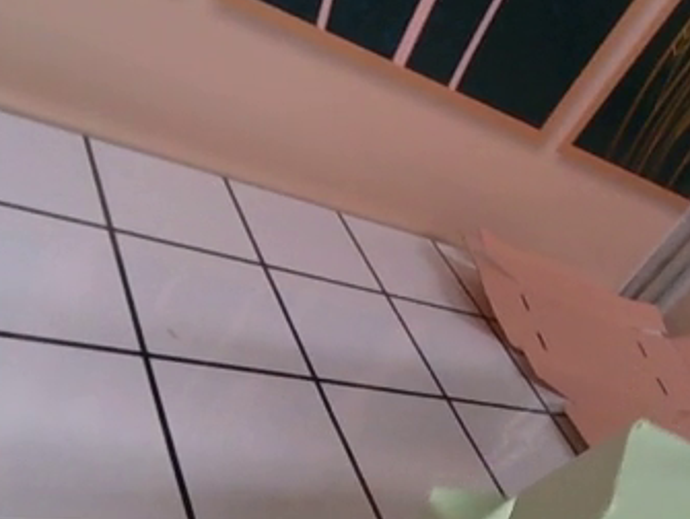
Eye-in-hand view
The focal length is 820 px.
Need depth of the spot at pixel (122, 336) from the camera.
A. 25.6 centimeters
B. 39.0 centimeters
B
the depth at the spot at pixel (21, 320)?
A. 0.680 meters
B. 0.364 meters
B
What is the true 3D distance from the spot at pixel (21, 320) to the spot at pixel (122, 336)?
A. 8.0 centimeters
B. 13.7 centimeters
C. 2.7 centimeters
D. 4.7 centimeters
D
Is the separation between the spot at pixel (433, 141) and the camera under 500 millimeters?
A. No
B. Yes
A
